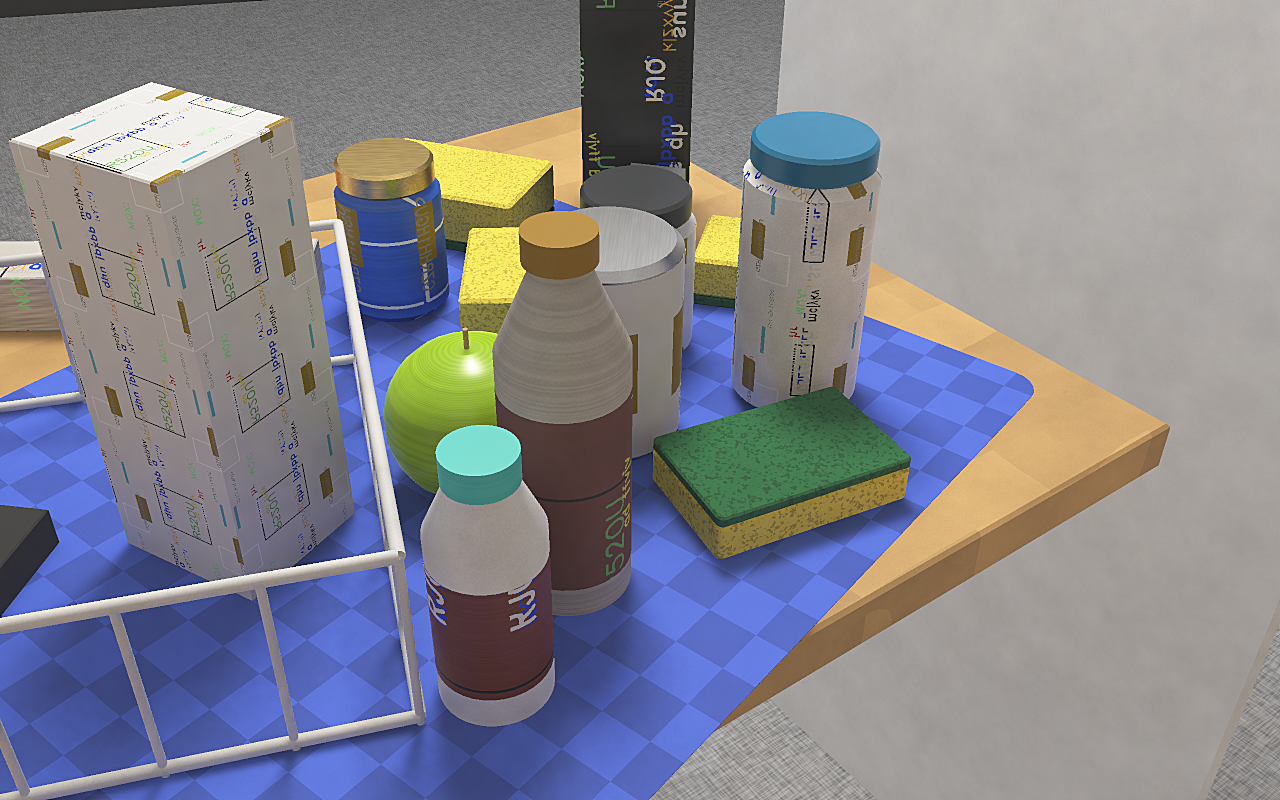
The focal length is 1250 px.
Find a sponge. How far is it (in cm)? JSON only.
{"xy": [778, 470], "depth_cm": 58.6}
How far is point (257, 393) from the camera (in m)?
0.51
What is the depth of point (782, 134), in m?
0.60
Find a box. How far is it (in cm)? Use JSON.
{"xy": [194, 324], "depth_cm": 46.9}
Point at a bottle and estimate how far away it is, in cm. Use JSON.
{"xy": [488, 581], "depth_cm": 44.9}
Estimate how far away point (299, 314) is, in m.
0.52
